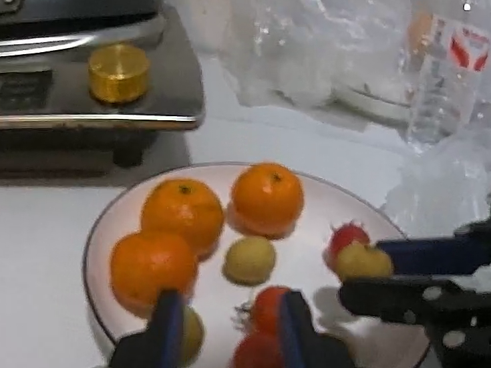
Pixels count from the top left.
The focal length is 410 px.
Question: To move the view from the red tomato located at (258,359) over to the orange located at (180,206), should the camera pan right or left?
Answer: left

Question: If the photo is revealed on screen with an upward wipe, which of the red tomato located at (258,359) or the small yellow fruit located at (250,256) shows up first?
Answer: the red tomato

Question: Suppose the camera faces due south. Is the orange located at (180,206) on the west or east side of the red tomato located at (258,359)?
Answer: east

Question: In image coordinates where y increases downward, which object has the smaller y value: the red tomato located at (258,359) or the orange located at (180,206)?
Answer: the orange

